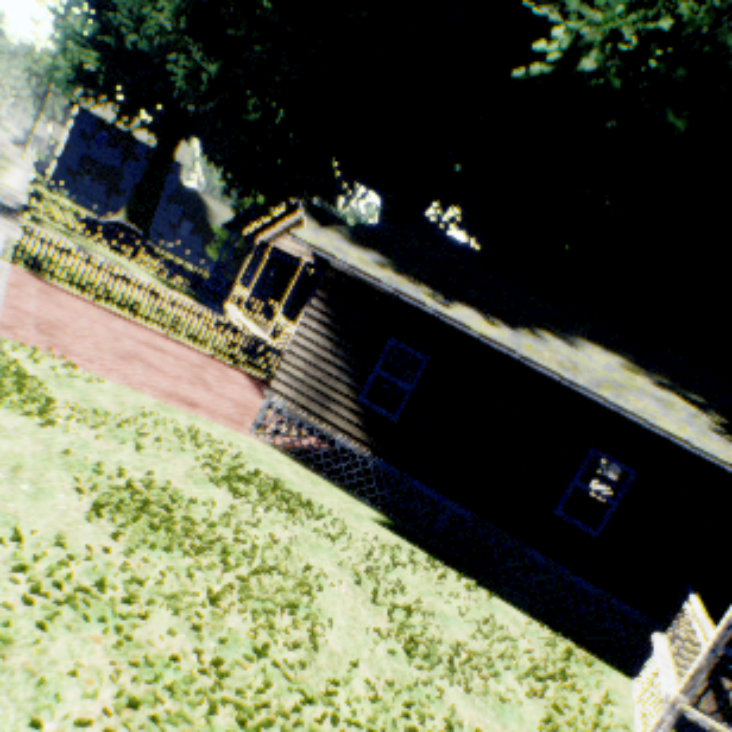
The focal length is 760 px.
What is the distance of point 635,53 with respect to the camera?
16.1 meters

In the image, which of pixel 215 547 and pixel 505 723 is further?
pixel 215 547

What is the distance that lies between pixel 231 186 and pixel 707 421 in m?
51.6

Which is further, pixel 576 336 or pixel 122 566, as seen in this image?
pixel 576 336

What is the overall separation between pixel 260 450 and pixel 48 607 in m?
10.3

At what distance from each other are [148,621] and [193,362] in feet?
55.2

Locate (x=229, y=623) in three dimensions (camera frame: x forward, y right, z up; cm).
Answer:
(819, -153, -294)

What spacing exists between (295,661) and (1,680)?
3.37m

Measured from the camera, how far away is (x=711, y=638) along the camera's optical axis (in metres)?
10.0

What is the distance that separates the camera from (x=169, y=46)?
83.9 feet

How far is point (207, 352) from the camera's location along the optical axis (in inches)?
1068

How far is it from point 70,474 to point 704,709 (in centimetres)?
974

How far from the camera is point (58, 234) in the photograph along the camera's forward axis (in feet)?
132

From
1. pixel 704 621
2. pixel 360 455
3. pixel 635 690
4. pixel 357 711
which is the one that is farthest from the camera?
pixel 360 455

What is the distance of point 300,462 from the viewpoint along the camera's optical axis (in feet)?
58.0

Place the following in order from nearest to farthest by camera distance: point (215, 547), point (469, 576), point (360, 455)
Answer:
point (215, 547), point (469, 576), point (360, 455)

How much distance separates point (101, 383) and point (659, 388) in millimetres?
11634

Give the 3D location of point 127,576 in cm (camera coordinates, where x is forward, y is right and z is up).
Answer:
(812, -262, -236)

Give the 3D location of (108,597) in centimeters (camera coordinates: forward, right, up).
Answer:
(748, -262, -240)

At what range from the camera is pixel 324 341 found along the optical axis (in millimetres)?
17745

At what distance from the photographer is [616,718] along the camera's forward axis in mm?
11351

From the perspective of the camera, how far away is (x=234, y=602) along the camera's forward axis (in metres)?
8.66

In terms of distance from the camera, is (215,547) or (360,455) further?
(360,455)
